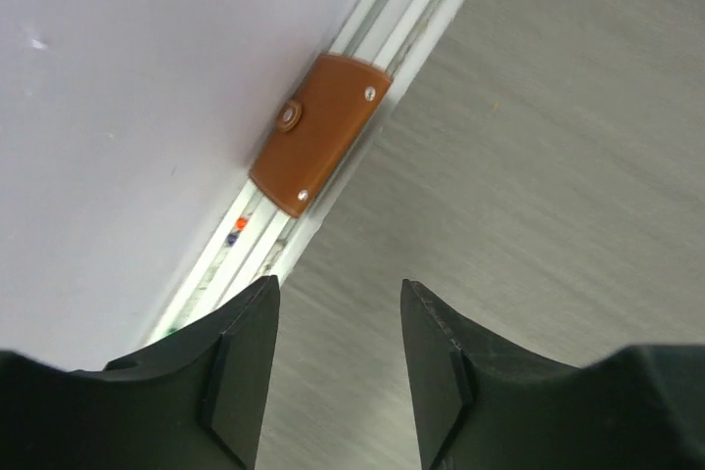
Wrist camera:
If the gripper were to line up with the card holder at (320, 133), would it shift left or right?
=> Left.
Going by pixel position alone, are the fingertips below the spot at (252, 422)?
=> No.
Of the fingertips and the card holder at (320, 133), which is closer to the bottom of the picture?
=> The fingertips.
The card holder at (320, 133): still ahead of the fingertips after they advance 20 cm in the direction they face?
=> No.
